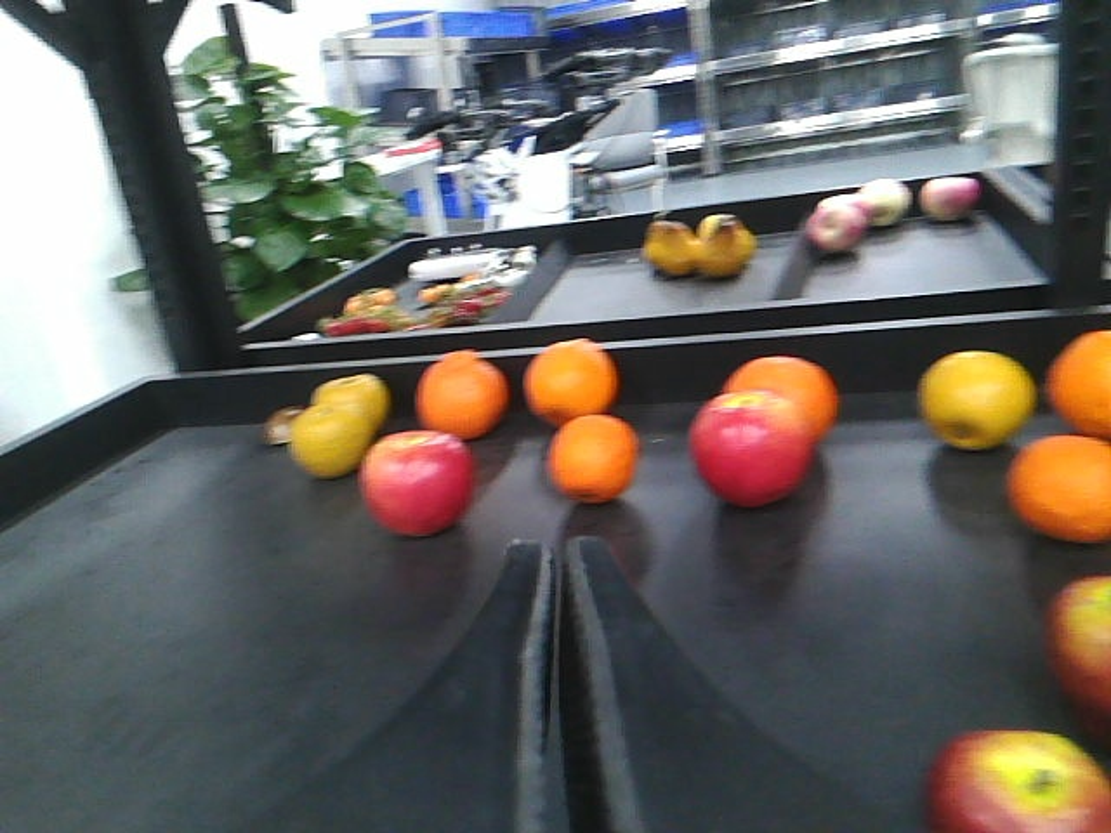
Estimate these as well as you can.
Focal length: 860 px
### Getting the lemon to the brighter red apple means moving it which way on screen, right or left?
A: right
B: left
B

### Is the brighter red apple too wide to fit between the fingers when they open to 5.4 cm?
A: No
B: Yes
B

